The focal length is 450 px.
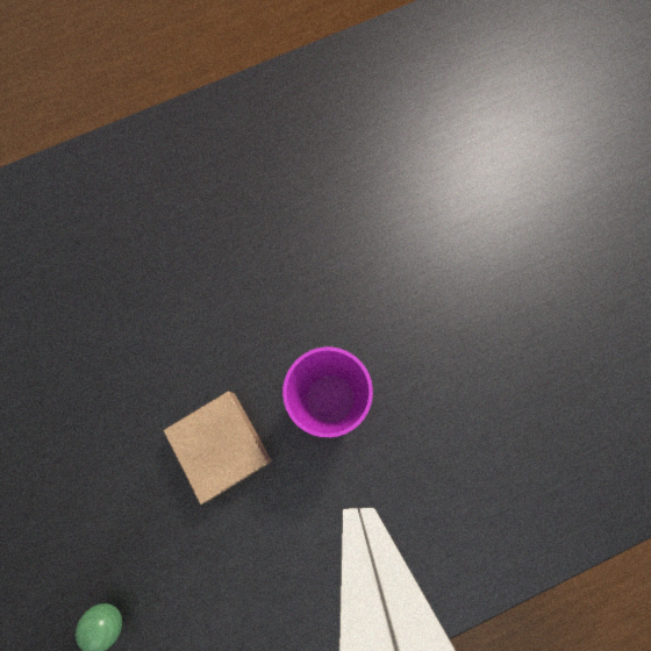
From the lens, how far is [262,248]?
1.600 feet

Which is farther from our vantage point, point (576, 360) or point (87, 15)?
point (87, 15)

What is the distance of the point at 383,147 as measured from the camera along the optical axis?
0.512m

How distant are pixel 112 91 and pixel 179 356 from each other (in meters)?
1.651

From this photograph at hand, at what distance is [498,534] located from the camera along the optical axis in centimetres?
41.1

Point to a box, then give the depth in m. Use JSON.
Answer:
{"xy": [216, 446], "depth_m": 0.413}

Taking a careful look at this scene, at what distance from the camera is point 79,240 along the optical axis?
1.635 ft

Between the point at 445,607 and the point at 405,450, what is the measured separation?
0.136 metres

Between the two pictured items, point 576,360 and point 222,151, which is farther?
point 222,151

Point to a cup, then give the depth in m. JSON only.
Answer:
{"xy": [328, 392], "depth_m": 0.444}

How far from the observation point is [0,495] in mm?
436

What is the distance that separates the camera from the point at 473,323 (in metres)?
0.459

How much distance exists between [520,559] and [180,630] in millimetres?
308

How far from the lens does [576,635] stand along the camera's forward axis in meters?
1.206

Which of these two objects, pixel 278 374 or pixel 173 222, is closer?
pixel 278 374

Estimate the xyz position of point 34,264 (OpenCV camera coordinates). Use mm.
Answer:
(-317, -66, 493)

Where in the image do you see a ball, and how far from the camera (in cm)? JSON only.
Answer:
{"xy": [99, 628], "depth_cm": 37.5}

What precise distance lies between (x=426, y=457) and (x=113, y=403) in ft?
1.022

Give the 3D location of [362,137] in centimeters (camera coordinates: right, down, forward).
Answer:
(4.2, -21.3, 51.6)

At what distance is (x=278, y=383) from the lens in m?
0.452
